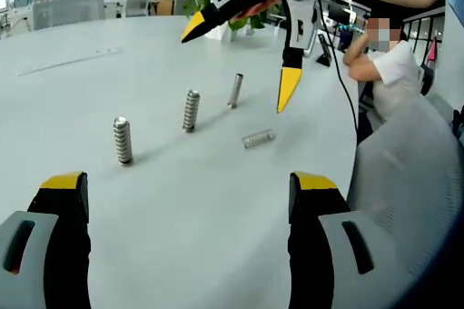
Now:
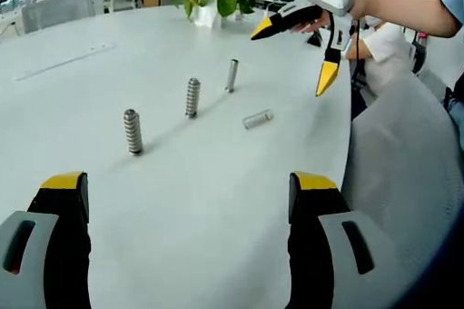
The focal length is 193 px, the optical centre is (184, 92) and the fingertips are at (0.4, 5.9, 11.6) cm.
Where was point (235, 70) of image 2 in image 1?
[239, 85]
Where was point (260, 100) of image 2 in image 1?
[262, 118]
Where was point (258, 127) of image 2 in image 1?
[258, 147]
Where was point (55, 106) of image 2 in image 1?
[52, 105]
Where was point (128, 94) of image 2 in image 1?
[127, 102]
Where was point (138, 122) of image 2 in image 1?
[128, 131]
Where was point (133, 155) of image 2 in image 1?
[123, 165]
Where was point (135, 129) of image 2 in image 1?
[125, 138]
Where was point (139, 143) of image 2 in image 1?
[128, 153]
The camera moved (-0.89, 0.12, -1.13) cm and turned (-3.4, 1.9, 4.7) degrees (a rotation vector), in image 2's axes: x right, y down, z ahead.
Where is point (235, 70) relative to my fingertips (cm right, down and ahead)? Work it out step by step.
In image 1: (239, 85)
Lens distortion: small
Corrected for the turn = (239, 85) rotated by (3.4, -1.9, -4.7) degrees = (231, 69)
Parallax in x = 231 − 235 = -4 px, too small to triangulate
Depth ≈ 30.8 cm
Right of the camera ≈ 8.4 cm
Down from the camera ≈ -3.6 cm
From the fingertips = (right, down, depth) − fingertips = (8.4, -3.6, 30.8) − (0.4, 5.9, 11.6) = (8.0, -9.5, 19.2) cm
Would the fingertips close on that exact spot? no
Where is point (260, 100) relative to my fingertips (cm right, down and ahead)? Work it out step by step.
In image 1: (262, 118)
Lens distortion: small
Corrected for the turn = (262, 118) rotated by (3.4, -1.9, -4.7) degrees = (256, 100)
Parallax in x = 256 − 260 = -4 px, too small to triangulate
Depth ≈ 31.2 cm
Right of the camera ≈ 13.0 cm
Down from the camera ≈ 1.3 cm
From the fingertips = (right, down, depth) − fingertips = (13.0, 1.3, 31.2) − (0.4, 5.9, 11.6) = (12.6, -4.6, 19.6) cm
Would the fingertips close on that exact spot? no
